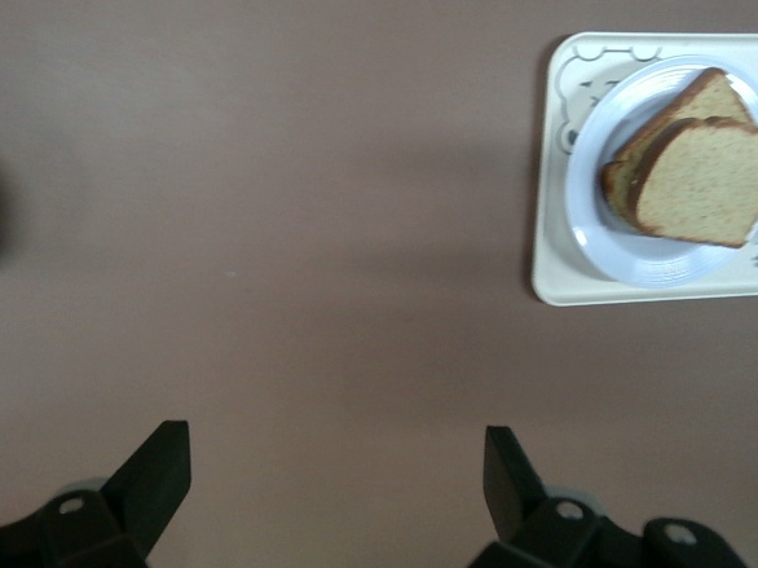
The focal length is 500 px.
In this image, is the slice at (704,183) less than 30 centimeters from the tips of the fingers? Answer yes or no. no
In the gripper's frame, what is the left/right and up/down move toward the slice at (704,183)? right: 30.6 centimeters and up: 10.9 centimeters
